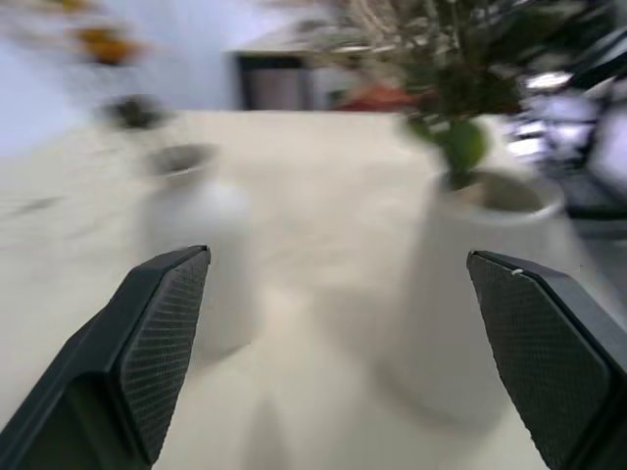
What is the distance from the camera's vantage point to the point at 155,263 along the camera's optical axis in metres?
0.08

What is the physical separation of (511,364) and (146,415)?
0.238ft

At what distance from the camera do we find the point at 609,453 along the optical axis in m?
0.06

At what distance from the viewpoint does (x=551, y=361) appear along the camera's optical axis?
6.9cm

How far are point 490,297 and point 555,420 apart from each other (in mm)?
31

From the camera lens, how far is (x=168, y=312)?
0.240 feet

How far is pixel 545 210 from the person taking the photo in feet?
0.56

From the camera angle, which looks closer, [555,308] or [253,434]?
[555,308]

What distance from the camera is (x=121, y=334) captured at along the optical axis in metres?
0.06

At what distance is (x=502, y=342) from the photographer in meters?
0.09

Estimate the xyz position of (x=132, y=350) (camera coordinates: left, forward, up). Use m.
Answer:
(0.029, 0.061, -0.018)

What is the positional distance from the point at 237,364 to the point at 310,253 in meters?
0.13

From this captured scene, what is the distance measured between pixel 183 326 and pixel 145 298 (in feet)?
0.06

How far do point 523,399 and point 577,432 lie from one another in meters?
0.01

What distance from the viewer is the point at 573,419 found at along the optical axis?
0.208 ft

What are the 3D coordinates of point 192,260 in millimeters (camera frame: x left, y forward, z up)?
(28, 91, -6)

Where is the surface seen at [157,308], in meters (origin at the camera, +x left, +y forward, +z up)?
(0.028, 0.068, -0.013)

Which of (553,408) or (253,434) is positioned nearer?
(553,408)

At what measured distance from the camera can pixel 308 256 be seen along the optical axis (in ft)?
1.13
